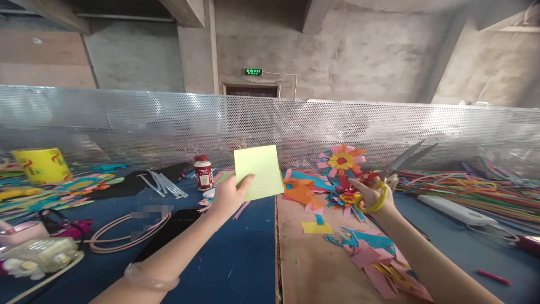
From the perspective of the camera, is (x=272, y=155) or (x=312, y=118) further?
(x=312, y=118)

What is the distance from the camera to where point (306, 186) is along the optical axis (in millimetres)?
507

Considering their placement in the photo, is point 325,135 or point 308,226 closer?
point 308,226

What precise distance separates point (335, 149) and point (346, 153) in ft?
0.087

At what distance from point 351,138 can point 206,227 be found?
73.2 centimetres

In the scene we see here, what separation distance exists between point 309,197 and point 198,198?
38.3cm

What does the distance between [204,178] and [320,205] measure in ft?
1.375

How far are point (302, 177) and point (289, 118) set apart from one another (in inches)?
15.15

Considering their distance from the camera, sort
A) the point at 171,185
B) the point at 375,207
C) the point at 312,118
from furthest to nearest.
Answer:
the point at 312,118
the point at 171,185
the point at 375,207

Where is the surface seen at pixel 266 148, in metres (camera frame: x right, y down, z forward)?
(-0.013, -0.010, 0.295)

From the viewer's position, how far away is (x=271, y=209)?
0.402 metres

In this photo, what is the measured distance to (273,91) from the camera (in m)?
2.489

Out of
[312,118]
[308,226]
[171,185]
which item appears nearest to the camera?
[308,226]

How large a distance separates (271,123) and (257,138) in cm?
12.5

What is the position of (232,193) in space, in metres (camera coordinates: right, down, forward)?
(-0.074, 0.105, 0.250)

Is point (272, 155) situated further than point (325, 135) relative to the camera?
No

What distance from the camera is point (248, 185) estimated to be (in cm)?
27.5

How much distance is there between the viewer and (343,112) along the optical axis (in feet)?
2.091

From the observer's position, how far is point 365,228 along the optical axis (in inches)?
13.73

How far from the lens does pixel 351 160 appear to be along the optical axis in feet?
1.051

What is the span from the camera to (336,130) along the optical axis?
66.7cm

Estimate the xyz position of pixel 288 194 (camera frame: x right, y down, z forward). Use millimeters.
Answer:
(60, 211, 492)

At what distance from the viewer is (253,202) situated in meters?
0.436
